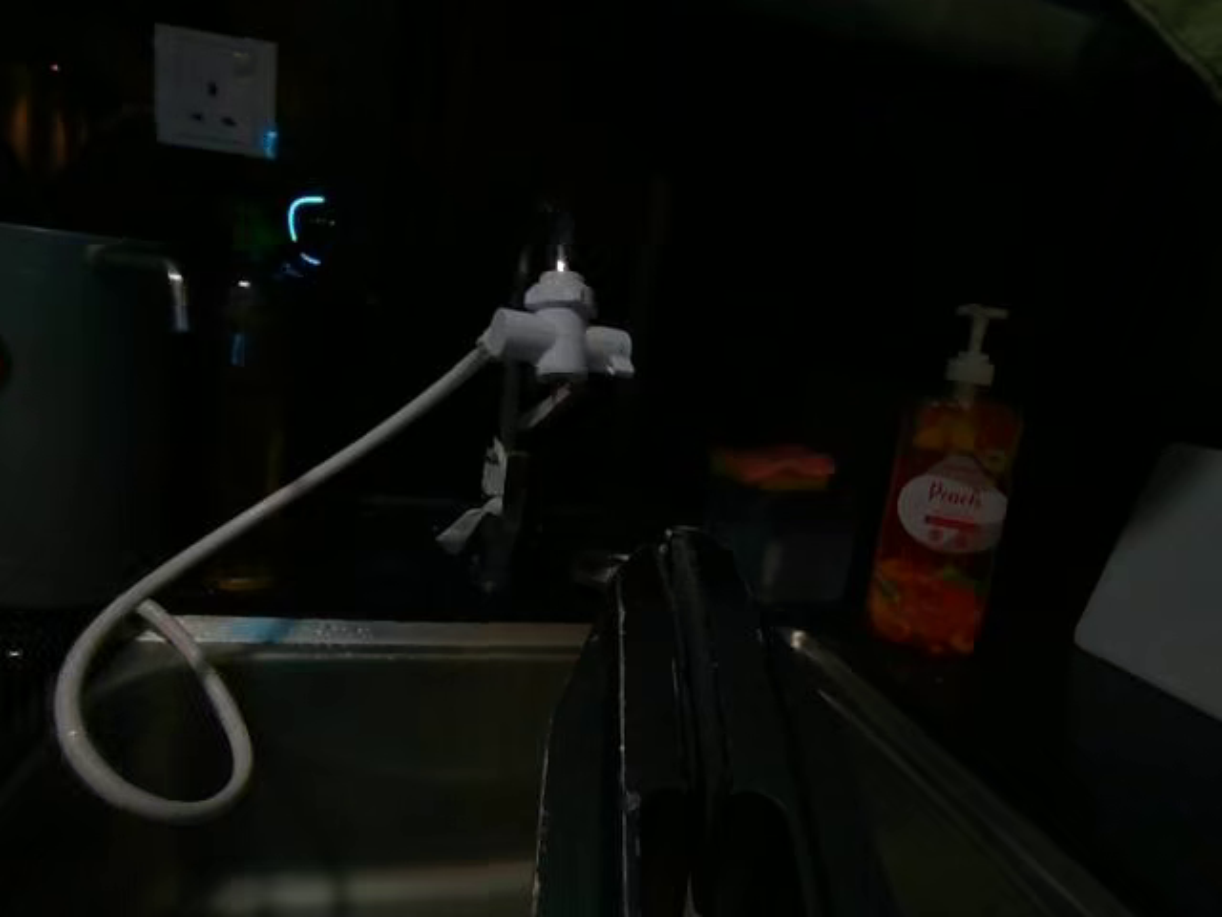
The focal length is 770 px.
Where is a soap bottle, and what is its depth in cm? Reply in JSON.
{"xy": [948, 497], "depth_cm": 57.3}
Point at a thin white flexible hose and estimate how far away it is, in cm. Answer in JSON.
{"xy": [83, 755], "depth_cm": 36.4}
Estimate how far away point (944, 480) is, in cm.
57.3
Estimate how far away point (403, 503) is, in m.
0.635
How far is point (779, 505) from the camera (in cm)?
63.1
